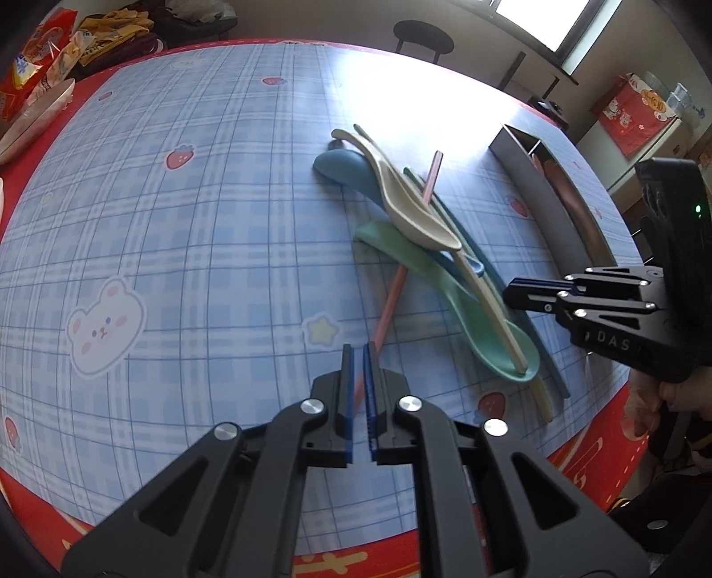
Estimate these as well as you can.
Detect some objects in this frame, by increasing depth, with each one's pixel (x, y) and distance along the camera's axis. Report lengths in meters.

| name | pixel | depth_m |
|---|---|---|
| beige plastic spoon | [491, 305] | 0.149 |
| green plastic spoon | [482, 339] | 0.154 |
| pink chopstick | [397, 287] | 0.162 |
| beige plastic spoon | [412, 218] | 0.162 |
| beige plastic spoon | [415, 194] | 0.173 |
| blue plastic spoon | [349, 168] | 0.180 |

